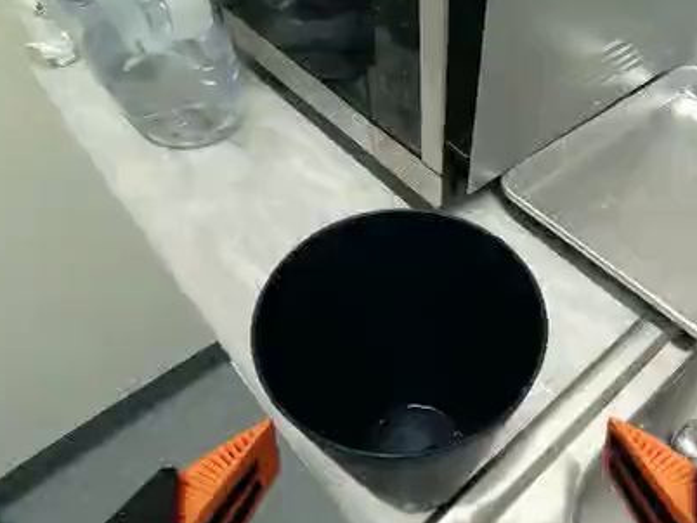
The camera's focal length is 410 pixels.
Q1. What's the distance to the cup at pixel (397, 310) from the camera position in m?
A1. roughly 0.217 m

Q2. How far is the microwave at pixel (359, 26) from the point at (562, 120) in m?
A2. roughly 0.191 m

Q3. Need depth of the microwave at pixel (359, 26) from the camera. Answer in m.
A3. roughly 0.329 m

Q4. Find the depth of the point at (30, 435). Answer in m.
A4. roughly 1.197 m

